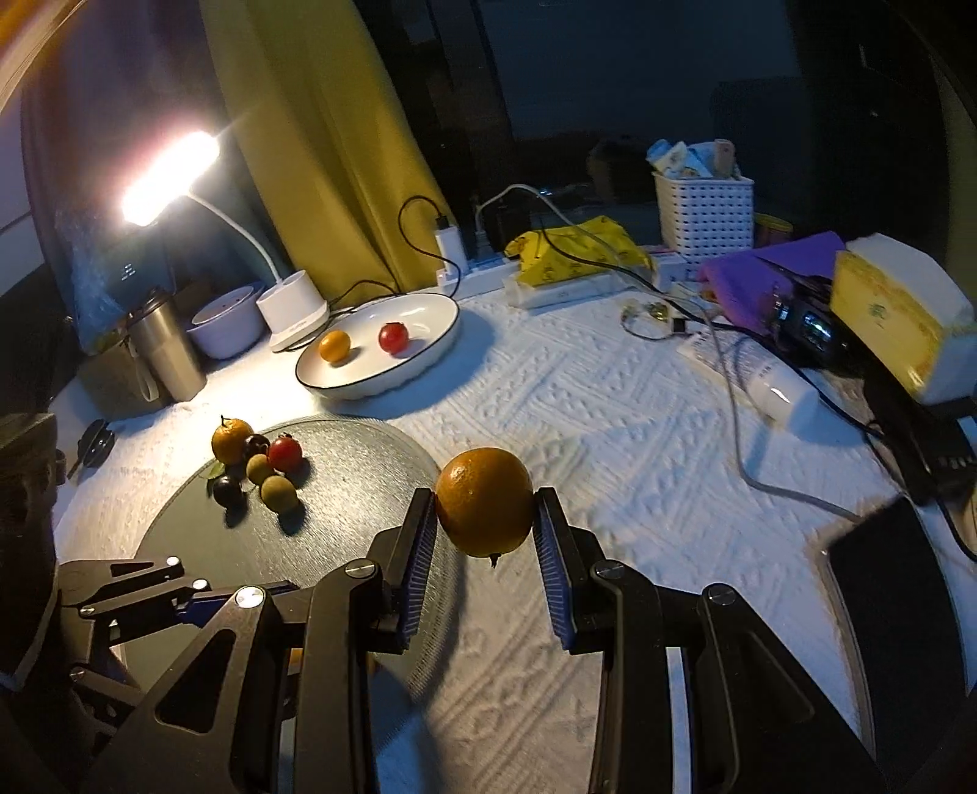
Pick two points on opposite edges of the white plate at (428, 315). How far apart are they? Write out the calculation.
True span ≈ 17.3 cm
Opposite edges: (307, 387), (457, 304)
Apparent span = √((457 - 307)² + (387 - 304)²) = 171 px
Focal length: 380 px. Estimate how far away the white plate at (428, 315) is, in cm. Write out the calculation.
Distance from the camera = focal length · true span / apparent span = 380 · 17.3 / 171 = 38.4 cm
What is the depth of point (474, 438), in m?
0.256
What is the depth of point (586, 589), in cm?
7.5
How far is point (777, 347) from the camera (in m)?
0.207
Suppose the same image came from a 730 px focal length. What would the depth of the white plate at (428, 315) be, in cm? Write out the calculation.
Distance from the camera = focal length · true span / apparent span = 730 · 17.3 / 171 = 73.9 cm
